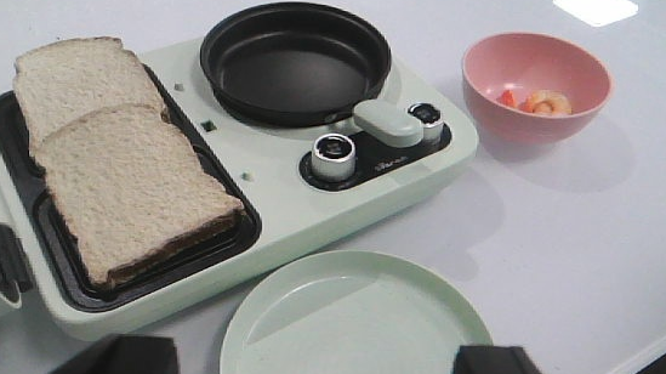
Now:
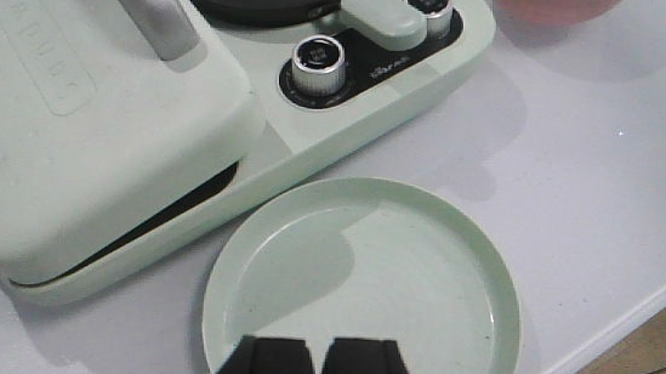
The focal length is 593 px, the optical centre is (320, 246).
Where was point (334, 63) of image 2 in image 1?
[346, 155]
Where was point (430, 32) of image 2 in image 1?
[425, 137]
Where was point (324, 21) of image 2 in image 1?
[338, 125]
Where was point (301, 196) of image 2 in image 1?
[311, 264]
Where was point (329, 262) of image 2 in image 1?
[333, 322]
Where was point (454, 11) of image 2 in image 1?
[444, 125]
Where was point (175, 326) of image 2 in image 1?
[193, 370]
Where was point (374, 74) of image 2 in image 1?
[378, 168]
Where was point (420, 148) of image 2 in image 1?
[414, 234]
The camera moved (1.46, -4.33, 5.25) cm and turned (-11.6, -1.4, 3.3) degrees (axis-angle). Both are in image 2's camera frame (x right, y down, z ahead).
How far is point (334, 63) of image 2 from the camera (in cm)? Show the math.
In image 1: (346, 155)
Lens distortion: small
Without the rotation = (346, 155) rotated by (11.6, 1.4, -3.3) degrees = (353, 24)
Shift in y = 24 - 63 = -39 px
Pixels from centre = 24 - 246 = -222 px
Depth = (focal length * move down - pixels from centre * move ahead) / shift = (593 * (-4.33) - (-222) * 5.25) / (-39) = (-2567.69 - (-1165.5)) / (-39) = -1402.19 / (-39) = 36.0 cm
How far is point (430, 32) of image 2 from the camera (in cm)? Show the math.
In image 1: (425, 137)
Lens distortion: small
Without the rotation = (425, 137) rotated by (11.6, 1.4, -3.3) degrees = (437, -1)
Shift in y = -1 - 32 = -33 px
Pixels from centre = -1 - 246 = -247 px
Depth = (focal length * move down - pixels from centre * move ahead) / shift = (593 * (-4.33) - (-247) * 5.25) / (-33) = (-2567.69 - (-1296.75)) / (-33) = -1270.94 / (-33) = 38.5 cm
